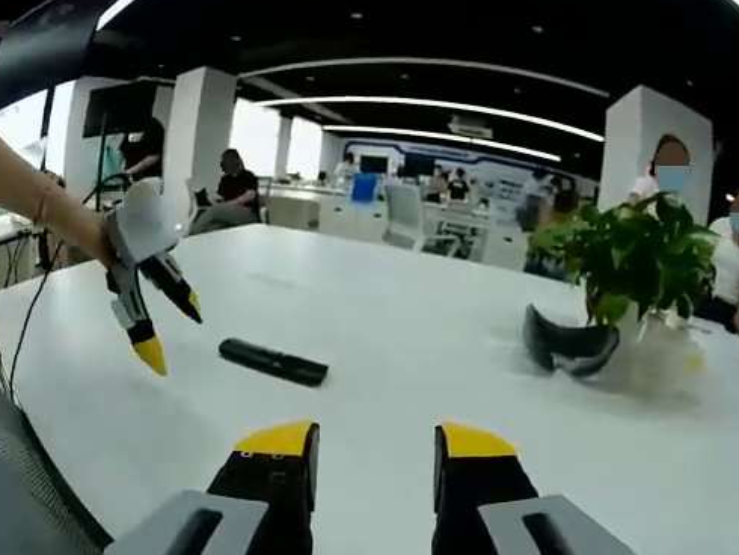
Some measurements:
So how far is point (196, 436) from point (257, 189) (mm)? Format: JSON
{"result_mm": 2709}
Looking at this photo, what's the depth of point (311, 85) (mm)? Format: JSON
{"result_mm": 4095}
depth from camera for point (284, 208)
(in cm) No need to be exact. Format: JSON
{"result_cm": 327}
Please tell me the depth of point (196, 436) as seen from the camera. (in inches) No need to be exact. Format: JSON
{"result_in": 10}
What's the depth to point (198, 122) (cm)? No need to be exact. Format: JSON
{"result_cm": 314}
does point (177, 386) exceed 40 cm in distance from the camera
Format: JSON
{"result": false}
